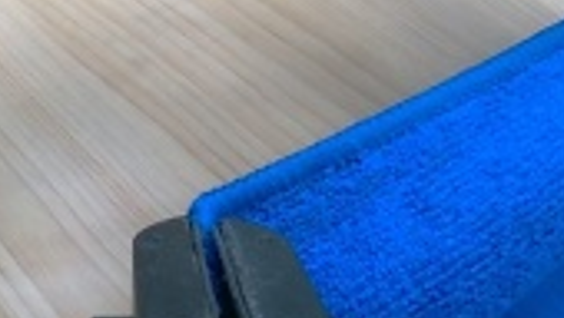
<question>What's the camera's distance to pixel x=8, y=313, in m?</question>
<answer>Pixel x=8, y=313 sits about 0.184 m away.</answer>
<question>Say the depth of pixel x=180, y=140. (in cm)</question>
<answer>Close to 23.7 cm.</answer>
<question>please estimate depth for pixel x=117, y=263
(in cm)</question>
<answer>Pixel x=117, y=263 sits about 20.1 cm away.</answer>
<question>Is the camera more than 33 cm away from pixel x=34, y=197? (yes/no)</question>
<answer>no</answer>
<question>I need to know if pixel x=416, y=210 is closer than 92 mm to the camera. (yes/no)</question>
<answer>no</answer>
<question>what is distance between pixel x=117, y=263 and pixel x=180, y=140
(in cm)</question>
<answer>Roughly 5.3 cm in a straight line.</answer>
